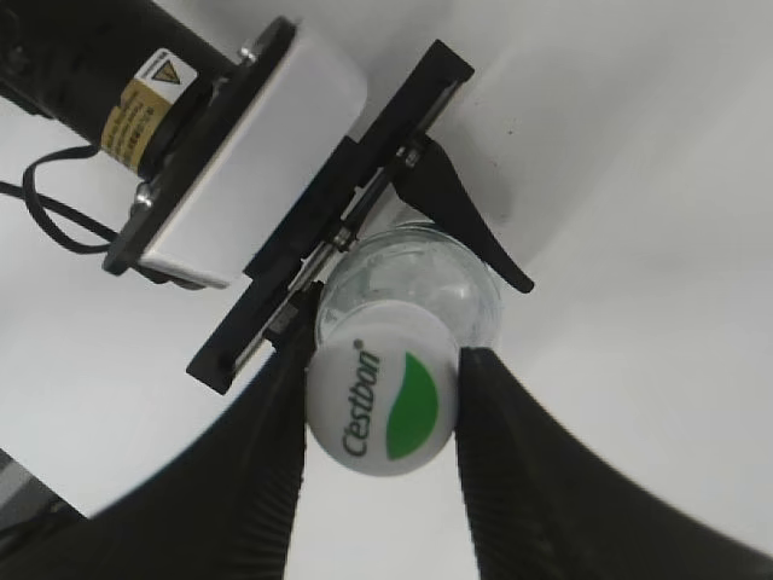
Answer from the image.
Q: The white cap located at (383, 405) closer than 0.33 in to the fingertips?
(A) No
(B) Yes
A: A
